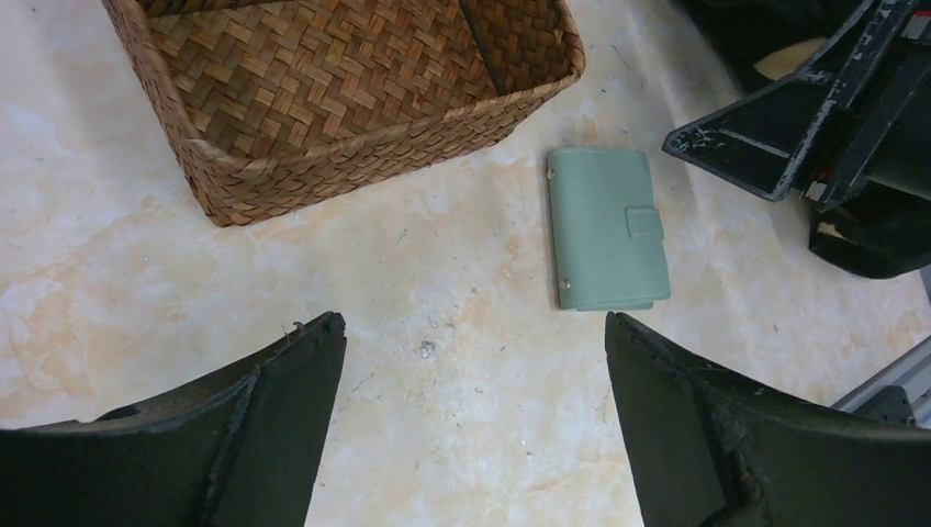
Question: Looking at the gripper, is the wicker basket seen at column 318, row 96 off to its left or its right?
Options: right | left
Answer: left

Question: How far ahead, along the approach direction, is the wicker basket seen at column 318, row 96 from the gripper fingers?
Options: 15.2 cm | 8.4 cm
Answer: 15.2 cm

